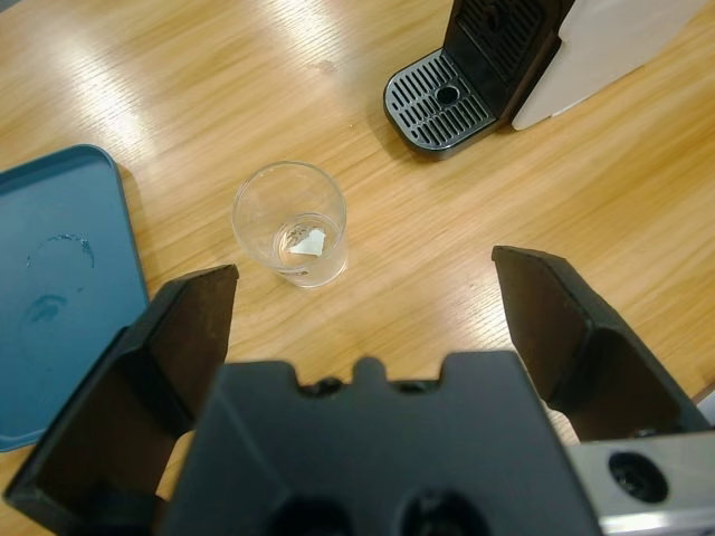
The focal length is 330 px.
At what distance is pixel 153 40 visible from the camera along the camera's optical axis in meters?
0.32

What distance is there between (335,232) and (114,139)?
0.739 ft

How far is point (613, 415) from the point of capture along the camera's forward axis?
7.3 centimetres

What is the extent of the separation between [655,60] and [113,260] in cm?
54.8

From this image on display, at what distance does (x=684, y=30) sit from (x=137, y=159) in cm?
56.7

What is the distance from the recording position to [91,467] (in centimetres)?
6.1

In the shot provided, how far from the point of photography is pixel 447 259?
28.7 cm

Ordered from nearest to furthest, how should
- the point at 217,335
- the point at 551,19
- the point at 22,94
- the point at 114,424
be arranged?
the point at 114,424
the point at 217,335
the point at 551,19
the point at 22,94

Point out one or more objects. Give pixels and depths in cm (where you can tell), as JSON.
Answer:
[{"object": "teal tray", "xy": [57, 290], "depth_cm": 27.9}, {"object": "empty clear glass", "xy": [292, 223]}]

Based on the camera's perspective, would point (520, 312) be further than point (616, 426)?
Yes

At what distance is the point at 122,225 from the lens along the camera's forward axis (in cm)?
28.8

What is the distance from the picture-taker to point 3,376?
10.54 inches

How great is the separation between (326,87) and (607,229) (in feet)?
0.94

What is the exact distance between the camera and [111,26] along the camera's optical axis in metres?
0.32

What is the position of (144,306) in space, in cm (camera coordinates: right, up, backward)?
(-18.2, -1.4, -27.4)

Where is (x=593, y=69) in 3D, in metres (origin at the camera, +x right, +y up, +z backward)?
(0.182, 0.174, -0.259)

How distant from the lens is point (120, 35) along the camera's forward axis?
322 mm

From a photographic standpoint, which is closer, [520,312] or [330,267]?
[520,312]
